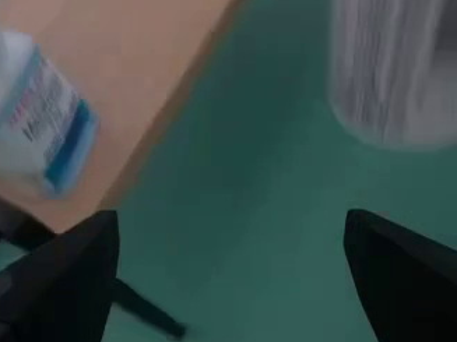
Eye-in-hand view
**Question:** In the camera's picture, would you move the gripper up or down to point at the blurred white bottle @ [440, 24]?
**Answer:** up

**Question:** Robot, how far forward along the approach axis is the blurred white bottle @ [440, 24] from your fingertips? (in cm)
**Answer:** 4.6 centimetres

**Question:** How far left or right of the fingertips is the blurred white bottle @ [440, 24]? (in cm)
**Answer:** 6.5 centimetres to the right

